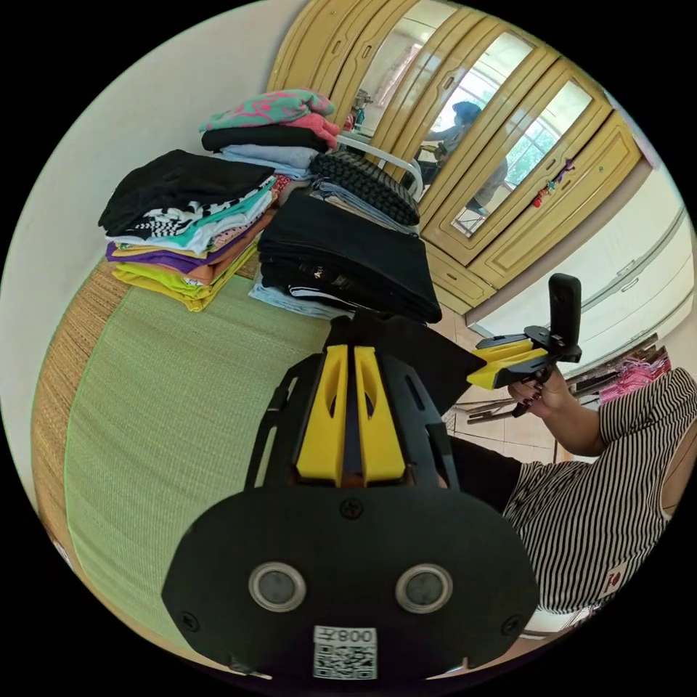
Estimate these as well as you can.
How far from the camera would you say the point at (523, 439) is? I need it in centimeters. Its depth is about 176.3 cm.
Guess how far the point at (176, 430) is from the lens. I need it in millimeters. About 371 mm.
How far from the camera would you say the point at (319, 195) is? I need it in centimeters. About 70.1 cm.
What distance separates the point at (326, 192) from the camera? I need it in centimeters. It's about 69.4 cm away.
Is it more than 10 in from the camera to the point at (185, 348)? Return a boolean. true
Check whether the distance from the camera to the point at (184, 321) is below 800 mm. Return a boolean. true
